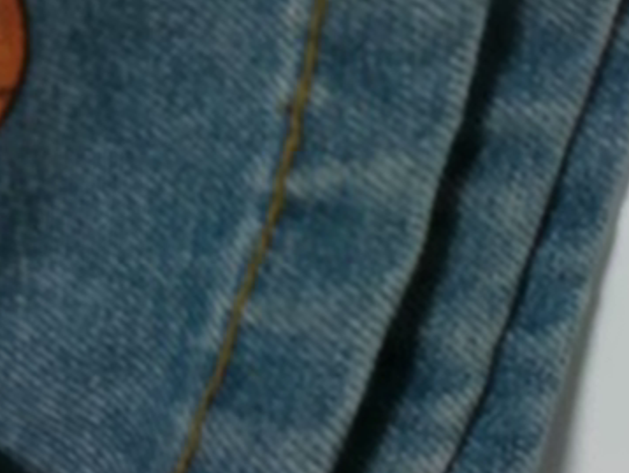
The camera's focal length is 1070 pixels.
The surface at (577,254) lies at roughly 0.101 meters from the camera.
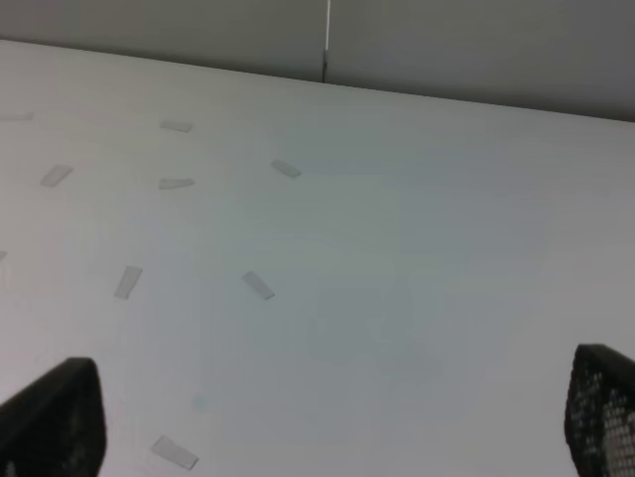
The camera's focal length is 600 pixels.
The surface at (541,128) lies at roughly 0.647 meters from the camera.
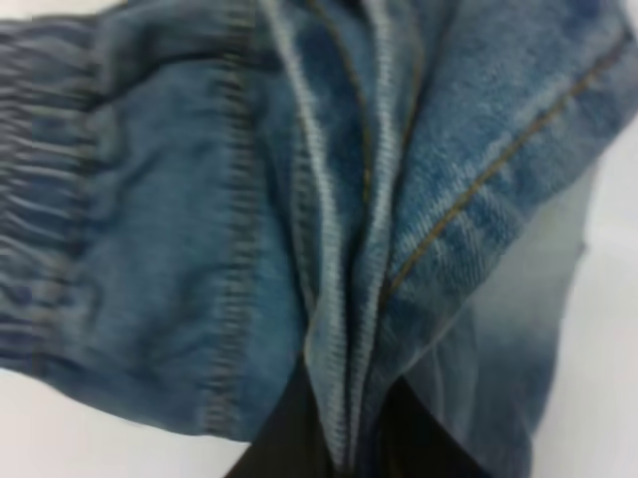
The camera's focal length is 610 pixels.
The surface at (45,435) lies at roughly 0.255 meters from the camera.
